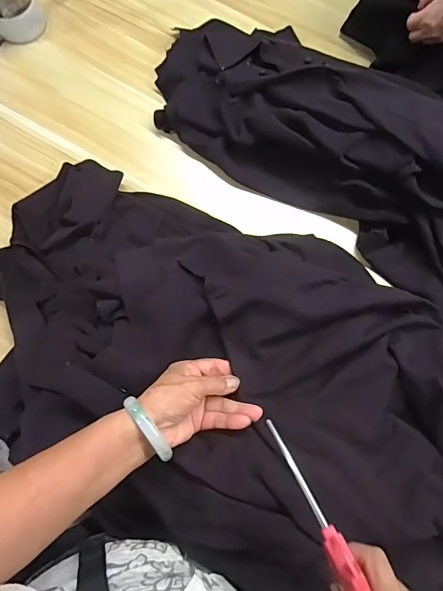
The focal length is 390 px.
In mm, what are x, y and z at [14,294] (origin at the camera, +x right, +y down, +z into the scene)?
(-282, -1, 549)

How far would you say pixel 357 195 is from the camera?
0.555 m

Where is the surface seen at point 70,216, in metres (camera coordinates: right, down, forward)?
(-0.217, -0.114, 0.575)

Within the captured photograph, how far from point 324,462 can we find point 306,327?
147 mm

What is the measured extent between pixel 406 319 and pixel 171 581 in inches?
15.12

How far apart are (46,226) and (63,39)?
32.4 cm

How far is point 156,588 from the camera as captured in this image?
1.103 ft

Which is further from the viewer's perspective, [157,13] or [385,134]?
[157,13]

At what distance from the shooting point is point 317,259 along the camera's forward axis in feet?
1.800

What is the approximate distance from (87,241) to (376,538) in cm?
50.5

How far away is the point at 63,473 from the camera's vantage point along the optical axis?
0.339 meters

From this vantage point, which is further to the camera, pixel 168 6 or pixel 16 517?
pixel 168 6

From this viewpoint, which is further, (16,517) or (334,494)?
(334,494)

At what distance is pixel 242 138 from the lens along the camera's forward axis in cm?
57.2

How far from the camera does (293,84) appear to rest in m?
0.536

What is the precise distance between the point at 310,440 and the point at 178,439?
0.473 ft

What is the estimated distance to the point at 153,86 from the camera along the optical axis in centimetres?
62.9

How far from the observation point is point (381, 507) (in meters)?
0.408

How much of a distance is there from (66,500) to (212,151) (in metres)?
0.495

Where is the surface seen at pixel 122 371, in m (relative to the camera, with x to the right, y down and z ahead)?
(-0.110, 0.085, 0.443)

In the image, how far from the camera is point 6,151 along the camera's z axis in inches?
24.29

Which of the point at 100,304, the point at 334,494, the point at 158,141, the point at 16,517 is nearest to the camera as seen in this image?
the point at 16,517

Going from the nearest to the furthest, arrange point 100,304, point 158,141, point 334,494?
point 334,494, point 100,304, point 158,141
